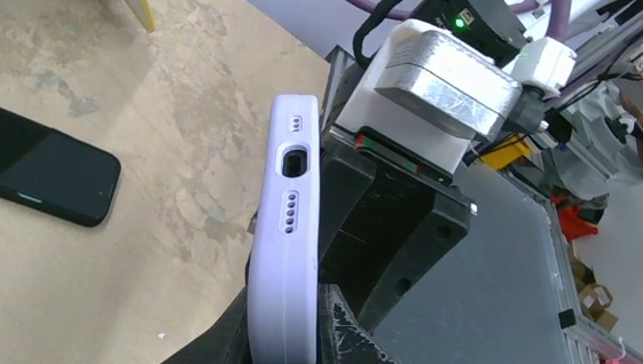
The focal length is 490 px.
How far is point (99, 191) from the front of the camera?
41.3cm

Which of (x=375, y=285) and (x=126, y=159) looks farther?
(x=126, y=159)

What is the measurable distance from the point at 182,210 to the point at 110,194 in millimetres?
72

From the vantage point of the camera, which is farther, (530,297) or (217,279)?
(530,297)

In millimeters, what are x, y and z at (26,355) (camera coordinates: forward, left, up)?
(324, 200, -118)

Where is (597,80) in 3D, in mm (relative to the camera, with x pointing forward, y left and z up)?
(800, -445, 162)

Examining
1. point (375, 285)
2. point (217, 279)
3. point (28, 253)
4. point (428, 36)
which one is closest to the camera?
point (428, 36)

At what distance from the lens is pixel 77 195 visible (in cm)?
39.8

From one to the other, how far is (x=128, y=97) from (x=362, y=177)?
0.377m

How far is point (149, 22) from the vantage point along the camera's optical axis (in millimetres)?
509

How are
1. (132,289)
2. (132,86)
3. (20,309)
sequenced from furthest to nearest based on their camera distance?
(132,86) → (132,289) → (20,309)

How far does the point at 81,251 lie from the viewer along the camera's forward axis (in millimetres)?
387

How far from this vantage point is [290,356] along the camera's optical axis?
87mm

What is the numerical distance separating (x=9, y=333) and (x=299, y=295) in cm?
32.8

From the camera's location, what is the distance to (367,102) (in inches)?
8.33

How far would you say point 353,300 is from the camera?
0.752 ft

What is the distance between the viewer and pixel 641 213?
9.598ft

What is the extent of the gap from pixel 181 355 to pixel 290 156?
46 millimetres

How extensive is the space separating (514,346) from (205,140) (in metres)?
0.514

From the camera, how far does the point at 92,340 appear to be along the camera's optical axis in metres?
0.355

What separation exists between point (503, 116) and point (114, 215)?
348 millimetres

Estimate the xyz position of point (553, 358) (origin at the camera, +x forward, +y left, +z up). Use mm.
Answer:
(738, -356, -272)
